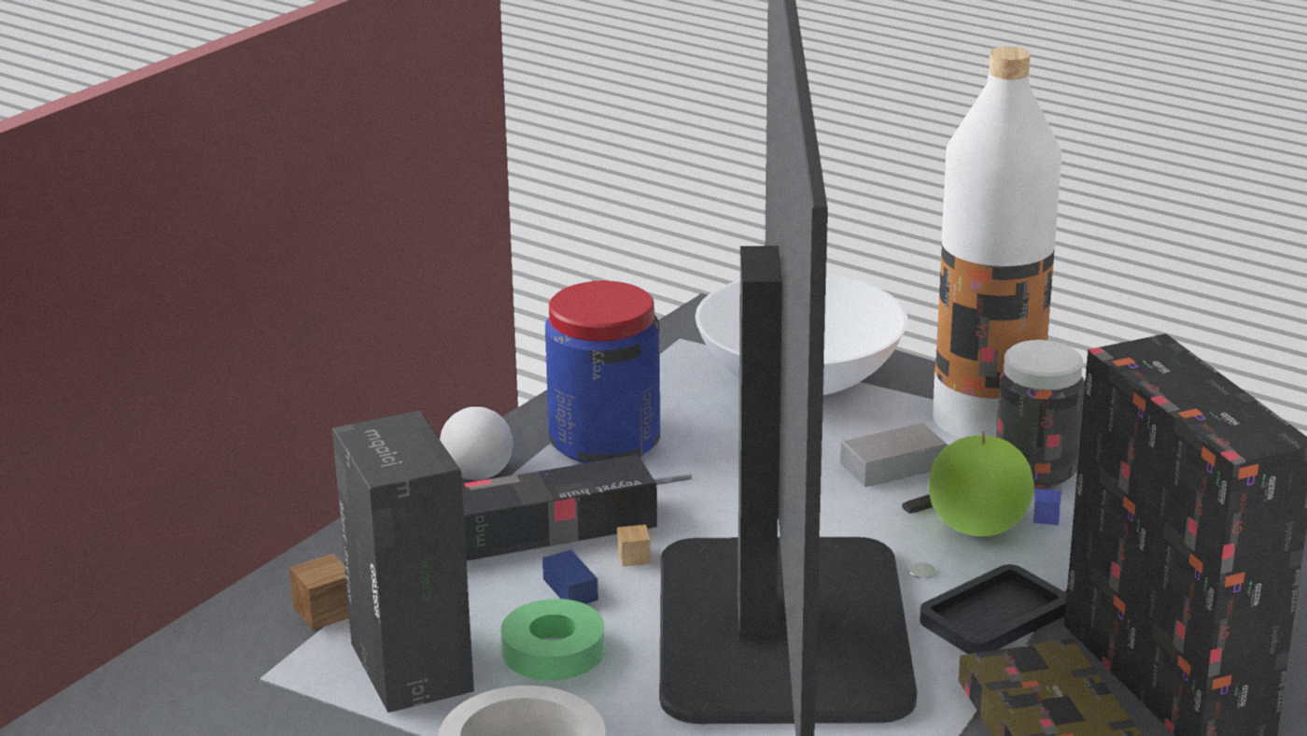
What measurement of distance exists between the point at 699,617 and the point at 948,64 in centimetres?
343.3

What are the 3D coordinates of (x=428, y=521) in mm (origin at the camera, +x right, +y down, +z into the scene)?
(-143, 98, 1429)

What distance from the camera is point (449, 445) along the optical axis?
172.4 centimetres

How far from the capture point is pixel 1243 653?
4.601ft

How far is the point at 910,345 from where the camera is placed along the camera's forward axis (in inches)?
143.40

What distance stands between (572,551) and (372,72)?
548 millimetres

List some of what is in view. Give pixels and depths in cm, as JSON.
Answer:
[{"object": "box", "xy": [557, 506], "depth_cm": 165.0}, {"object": "ball", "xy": [478, 442], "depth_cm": 171.7}]

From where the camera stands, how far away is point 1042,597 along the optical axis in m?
1.589

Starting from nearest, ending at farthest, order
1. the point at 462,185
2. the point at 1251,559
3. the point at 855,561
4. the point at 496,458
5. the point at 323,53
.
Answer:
1. the point at 1251,559
2. the point at 855,561
3. the point at 496,458
4. the point at 323,53
5. the point at 462,185

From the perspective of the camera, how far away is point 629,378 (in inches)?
68.33

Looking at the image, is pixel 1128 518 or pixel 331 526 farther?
pixel 331 526

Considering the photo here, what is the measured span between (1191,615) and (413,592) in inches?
19.40

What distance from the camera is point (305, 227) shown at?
6.364ft

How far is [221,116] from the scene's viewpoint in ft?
5.976

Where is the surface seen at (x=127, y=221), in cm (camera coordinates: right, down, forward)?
(-41.3, -11.5, 176.7)

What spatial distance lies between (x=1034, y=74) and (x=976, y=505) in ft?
10.764

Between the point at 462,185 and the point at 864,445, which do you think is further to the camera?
the point at 462,185

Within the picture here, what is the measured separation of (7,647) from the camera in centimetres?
178.0
